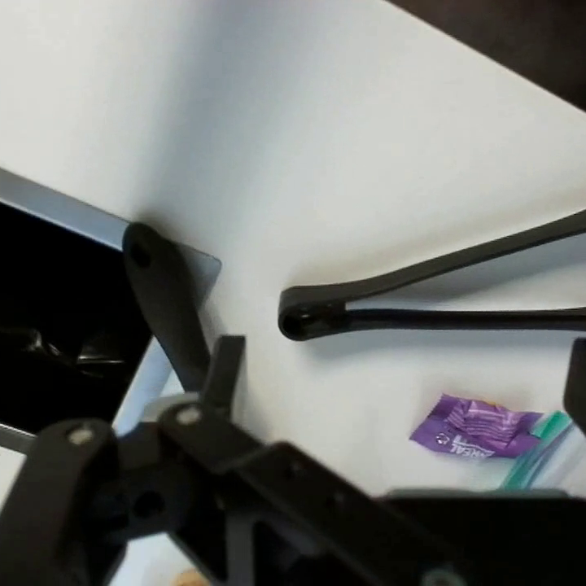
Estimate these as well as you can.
Would you mind estimating how wide the purple packet at (470, 428) is (metres)?
0.037 meters
Work out how far the purple packet at (470, 428) is from the camera's viewpoint. Use metres.
0.372 meters
